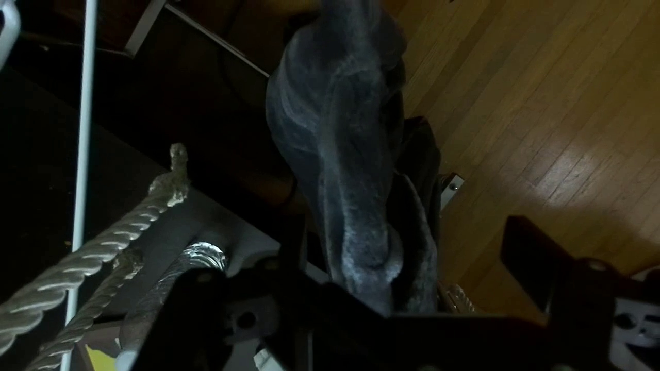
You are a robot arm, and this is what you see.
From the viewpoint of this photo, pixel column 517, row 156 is 0.914 m away.
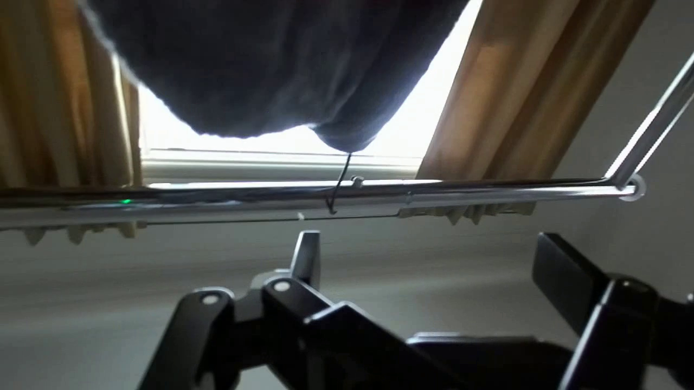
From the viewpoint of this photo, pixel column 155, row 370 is 0.082 m away.
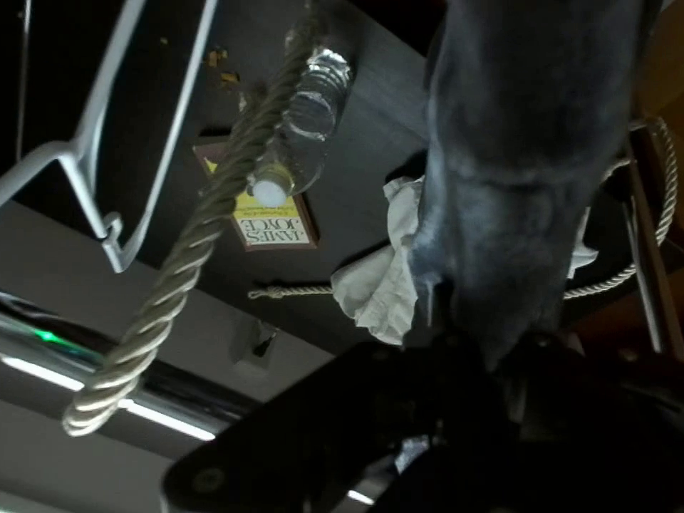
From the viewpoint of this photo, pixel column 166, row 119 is 0.651 m away.
